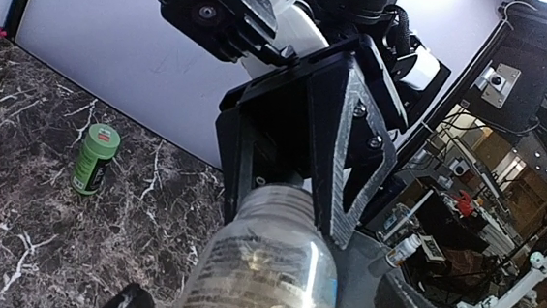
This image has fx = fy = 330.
**Suppose someone exchanges the positions of the bottle at pixel (258, 296) and the lid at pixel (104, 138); where would the bottle at pixel (258, 296) sit relative to the lid in the photo, left or right? Answer in JSON.**
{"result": "left"}

**To find the lid in the image after spotting the bottle at pixel (258, 296), should I look right or left? Answer in JSON.**
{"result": "left"}

**Working up from the photo's lower edge, would the bottle at pixel (258, 296) be met later than the lid? Answer in JSON.**
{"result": "no"}

